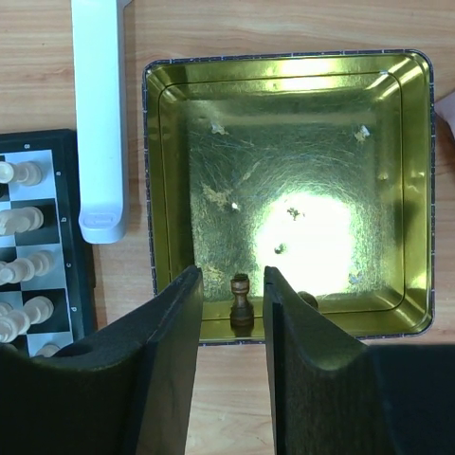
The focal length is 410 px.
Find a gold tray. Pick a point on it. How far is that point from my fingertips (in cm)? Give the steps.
Where the fingertips would meet: pixel (231, 279), depth ≈ 14.9 cm
Gold tray: pixel (289, 136), depth ≈ 28.5 cm
Ahead = object depth - fingertip depth = 28.5 - 14.9 = 13.6 cm
Right of the fingertips ≈ 3.5 cm
Down from the fingertips ≈ -8.1 cm
Total distance = √(ahead² + right² + down²) = √(13.6² + 3.5² + (-8.1)²) = 16.2 cm
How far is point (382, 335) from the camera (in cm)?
25.1
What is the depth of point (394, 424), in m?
0.03
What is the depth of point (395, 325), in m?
0.26
